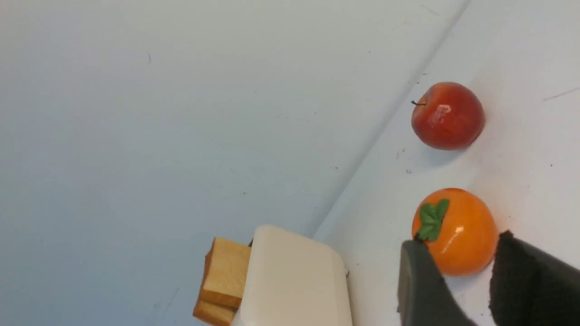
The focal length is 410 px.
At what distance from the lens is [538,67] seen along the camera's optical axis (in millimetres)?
439

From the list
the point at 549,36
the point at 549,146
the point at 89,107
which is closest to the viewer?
the point at 549,146

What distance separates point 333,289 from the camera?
1.888ft

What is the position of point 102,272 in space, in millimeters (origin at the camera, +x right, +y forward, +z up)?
(-468, 984, -244)

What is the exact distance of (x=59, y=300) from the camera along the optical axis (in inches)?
40.25

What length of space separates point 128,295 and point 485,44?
3.109ft

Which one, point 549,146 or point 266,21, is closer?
point 549,146

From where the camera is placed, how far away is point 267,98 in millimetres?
774

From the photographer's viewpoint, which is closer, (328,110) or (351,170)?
(328,110)

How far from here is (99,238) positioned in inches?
36.74

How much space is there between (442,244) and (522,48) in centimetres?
27.1

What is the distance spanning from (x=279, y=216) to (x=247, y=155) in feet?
0.550

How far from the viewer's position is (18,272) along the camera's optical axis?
3.192 feet

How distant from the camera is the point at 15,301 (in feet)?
3.331

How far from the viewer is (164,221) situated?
36.03 inches

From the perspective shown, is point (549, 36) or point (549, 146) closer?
point (549, 146)

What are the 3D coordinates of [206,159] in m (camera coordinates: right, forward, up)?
(-0.187, 0.840, 0.023)

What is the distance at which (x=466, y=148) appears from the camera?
1.646 ft

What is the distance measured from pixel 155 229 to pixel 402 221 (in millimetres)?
587

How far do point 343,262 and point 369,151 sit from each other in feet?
0.862

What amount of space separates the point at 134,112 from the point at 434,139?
1.862ft

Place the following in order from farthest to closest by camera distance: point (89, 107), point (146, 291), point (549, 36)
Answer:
point (146, 291)
point (89, 107)
point (549, 36)

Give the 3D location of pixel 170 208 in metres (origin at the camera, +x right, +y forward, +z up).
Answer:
(-0.280, 0.900, -0.084)
